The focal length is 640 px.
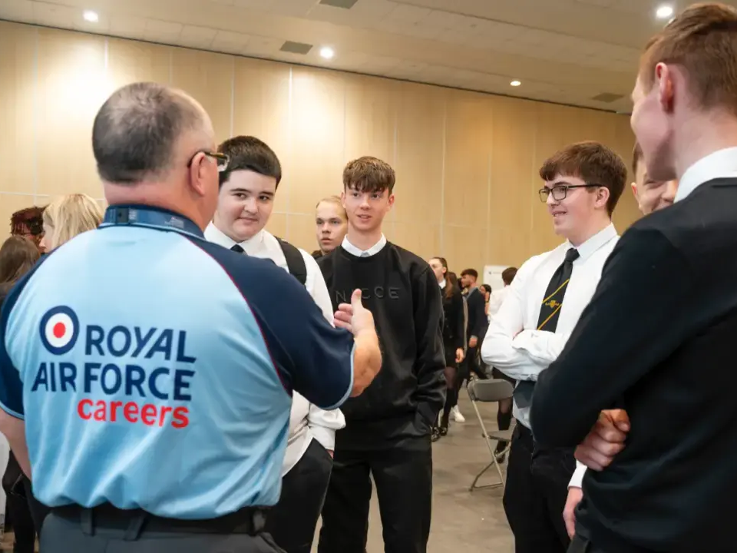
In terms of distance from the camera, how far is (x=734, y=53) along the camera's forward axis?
102 centimetres

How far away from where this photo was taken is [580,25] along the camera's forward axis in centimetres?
957

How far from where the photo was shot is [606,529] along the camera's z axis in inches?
41.9

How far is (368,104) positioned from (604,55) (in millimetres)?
4172

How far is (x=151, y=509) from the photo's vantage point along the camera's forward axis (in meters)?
1.07

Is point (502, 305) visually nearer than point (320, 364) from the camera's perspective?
No

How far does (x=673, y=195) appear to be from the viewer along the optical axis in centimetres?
180

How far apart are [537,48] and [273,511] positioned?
1010cm

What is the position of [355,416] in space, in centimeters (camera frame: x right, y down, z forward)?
(-5, 54, 244)

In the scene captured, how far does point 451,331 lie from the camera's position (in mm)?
7472

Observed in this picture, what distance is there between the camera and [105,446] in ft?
3.59

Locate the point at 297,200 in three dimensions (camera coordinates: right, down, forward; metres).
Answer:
(-1.26, -1.34, 11.27)

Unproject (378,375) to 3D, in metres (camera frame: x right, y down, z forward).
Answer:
(0.04, 0.39, 2.48)

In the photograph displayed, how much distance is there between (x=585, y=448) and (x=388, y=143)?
37.2 ft

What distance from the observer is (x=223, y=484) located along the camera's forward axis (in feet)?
3.66

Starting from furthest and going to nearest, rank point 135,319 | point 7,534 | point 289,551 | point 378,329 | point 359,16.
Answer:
point 359,16, point 7,534, point 378,329, point 289,551, point 135,319

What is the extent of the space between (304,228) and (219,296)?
1037 centimetres

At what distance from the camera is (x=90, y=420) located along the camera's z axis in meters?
1.10

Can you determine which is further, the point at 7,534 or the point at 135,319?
the point at 7,534

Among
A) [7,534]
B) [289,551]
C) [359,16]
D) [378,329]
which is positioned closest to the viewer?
[289,551]

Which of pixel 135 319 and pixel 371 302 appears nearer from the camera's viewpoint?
pixel 135 319

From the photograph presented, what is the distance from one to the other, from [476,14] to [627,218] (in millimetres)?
7415

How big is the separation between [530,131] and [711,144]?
13.1m
